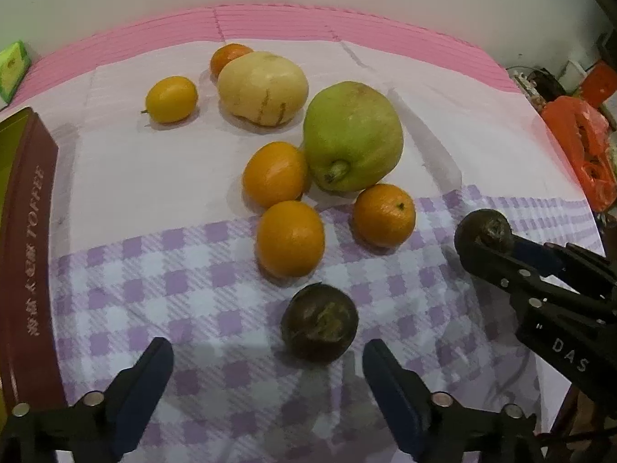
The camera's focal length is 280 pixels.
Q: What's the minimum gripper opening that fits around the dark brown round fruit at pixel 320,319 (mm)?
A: About 34 mm.
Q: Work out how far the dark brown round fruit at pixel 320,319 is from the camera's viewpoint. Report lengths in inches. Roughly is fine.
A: Depth: 5 in.
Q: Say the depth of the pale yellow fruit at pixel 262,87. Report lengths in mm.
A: Maybe 153 mm.
